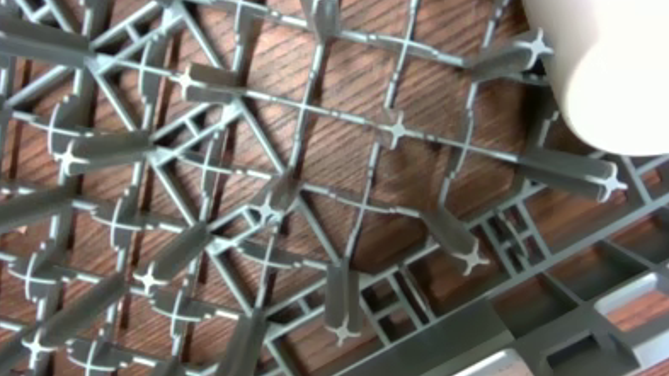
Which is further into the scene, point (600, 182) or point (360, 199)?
Point (360, 199) is farther.

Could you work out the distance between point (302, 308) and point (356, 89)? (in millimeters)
My estimate is 115 mm.

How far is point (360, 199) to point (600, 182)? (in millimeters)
119 mm

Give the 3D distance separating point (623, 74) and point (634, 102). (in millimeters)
Just about 12 mm.

